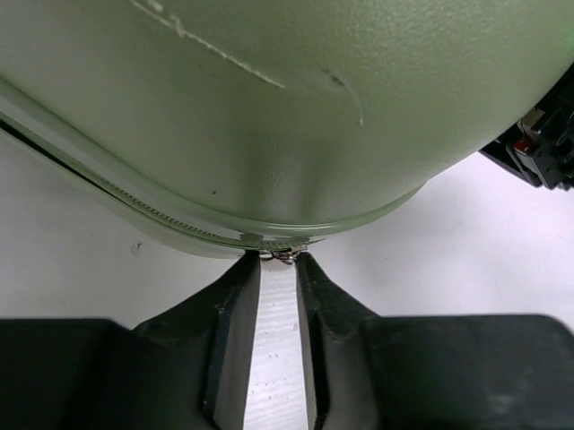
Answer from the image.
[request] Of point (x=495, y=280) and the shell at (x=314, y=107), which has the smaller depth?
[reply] I'd say the shell at (x=314, y=107).
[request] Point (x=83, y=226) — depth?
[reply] Close to 0.219 meters.
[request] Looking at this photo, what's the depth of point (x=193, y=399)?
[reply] Its depth is about 0.060 meters.
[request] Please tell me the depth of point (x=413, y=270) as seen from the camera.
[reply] It's about 0.294 meters away.
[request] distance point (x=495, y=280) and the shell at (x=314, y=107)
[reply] That's roughly 0.323 meters.
